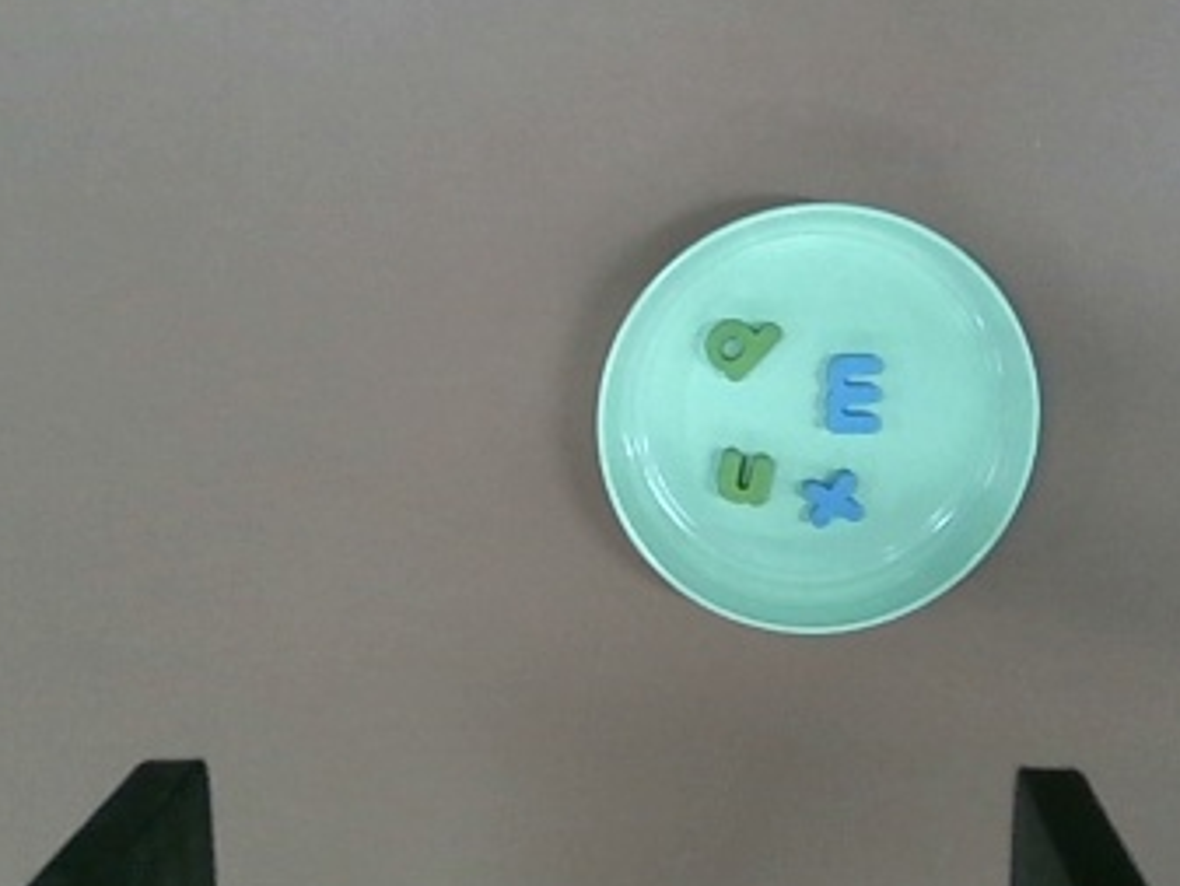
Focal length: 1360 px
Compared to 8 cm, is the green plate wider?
Yes.
